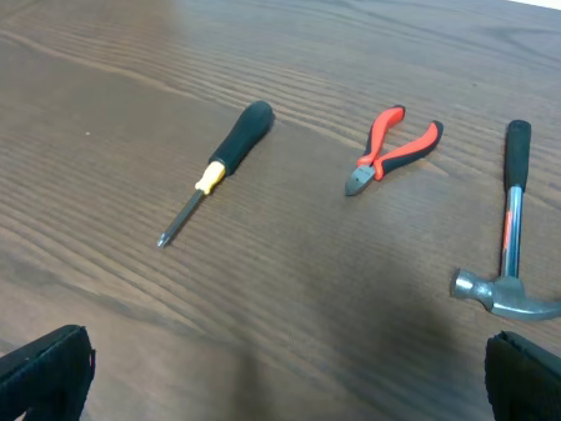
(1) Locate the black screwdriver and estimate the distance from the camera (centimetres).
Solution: (x=216, y=170), 29.2 cm
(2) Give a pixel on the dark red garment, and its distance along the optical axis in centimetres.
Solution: I can't answer that: there isn't a dark red garment in the photo.
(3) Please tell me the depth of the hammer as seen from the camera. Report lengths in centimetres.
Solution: 26.2 cm.
